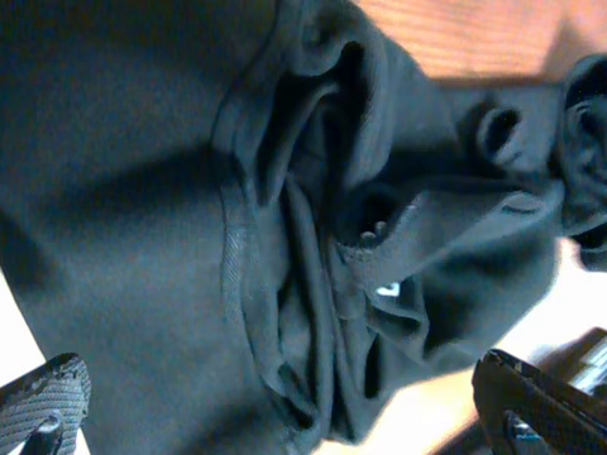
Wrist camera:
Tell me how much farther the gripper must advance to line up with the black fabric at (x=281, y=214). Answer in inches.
2.5in

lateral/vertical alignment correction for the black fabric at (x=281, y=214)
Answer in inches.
right 0.0in / up 0.5in

